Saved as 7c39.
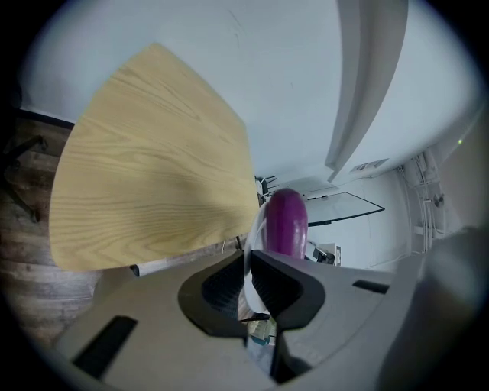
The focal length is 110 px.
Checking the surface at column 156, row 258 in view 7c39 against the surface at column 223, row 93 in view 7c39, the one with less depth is the surface at column 156, row 258 in view 7c39.
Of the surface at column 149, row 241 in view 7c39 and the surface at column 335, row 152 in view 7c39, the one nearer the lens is the surface at column 149, row 241 in view 7c39.
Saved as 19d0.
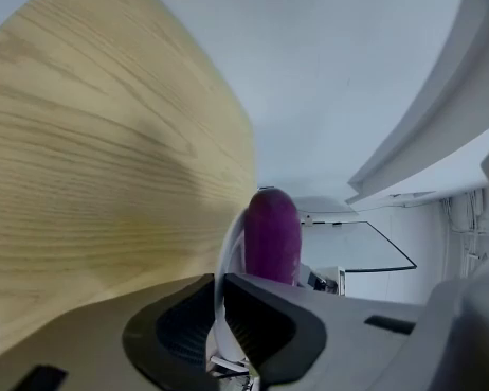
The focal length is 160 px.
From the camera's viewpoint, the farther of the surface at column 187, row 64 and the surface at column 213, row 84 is the surface at column 213, row 84.
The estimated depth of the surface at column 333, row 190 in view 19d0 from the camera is 1.751 metres.
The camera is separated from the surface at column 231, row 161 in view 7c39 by 0.435 metres.
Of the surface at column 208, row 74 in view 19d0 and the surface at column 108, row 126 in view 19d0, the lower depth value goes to the surface at column 108, row 126 in view 19d0.
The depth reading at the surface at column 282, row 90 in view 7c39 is 0.440 metres.
